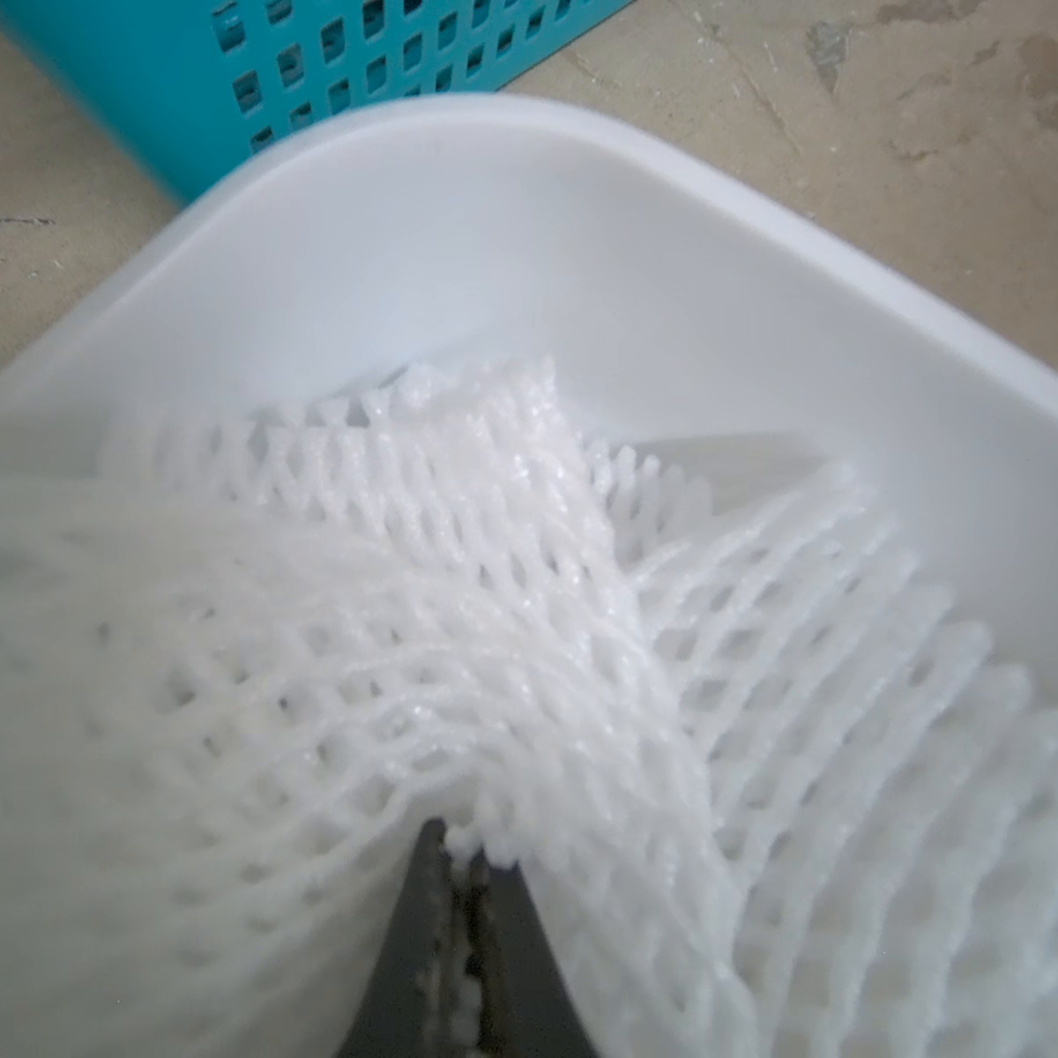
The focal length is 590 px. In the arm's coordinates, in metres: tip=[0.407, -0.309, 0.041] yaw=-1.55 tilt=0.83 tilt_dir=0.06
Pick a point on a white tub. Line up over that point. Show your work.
White tub: at (626, 183)
Where the gripper would land: (467, 836)
Gap right in the picture ≈ 0.028 m
Gap up in the picture ≈ 0.090 m
Picture right, in the arm's axes = (cos(yaw), sin(yaw)) = (cos(-1.55), sin(-1.55)) = (0.021, -1.000)
Picture up, in the arm's axes = (-sin(yaw), cos(yaw)) = (1.000, 0.021)
Move = gap right · picture right + gap up · picture up = 0.028 · (0.021, -1.000) + 0.090 · (1.000, 0.021) = (0.091, -0.026) m
Target = tip + move = (0.407, -0.309) + (0.091, -0.026) = (0.498, -0.335) m
Distance to move = √(0.091² + (-0.026)²) = 0.095 m
Lined up before moving (within 0.02 m)? 0.095 ≥ 0.02, so no
